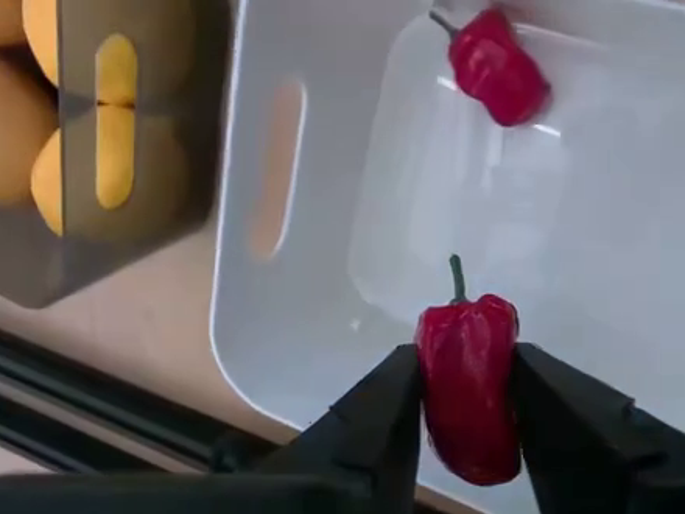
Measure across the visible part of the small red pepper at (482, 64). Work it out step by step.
True size: about 2.3 cm
Endpoints: (456, 82), (517, 42)
Apparent size = sqrt((517 - 456)^2 + (82 - 42)^2) = 73 px
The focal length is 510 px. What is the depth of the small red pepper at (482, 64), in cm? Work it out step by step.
Distance from the camera = focal length * true size / apparent size = 510 * 2.3 / 73 = 16.1 cm
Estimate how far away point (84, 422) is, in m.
0.308
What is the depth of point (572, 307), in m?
0.201
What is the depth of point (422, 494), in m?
0.250
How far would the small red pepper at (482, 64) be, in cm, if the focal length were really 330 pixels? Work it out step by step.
Distance from the camera = focal length * true size / apparent size = 330 * 2.3 / 73 = 10.4 cm
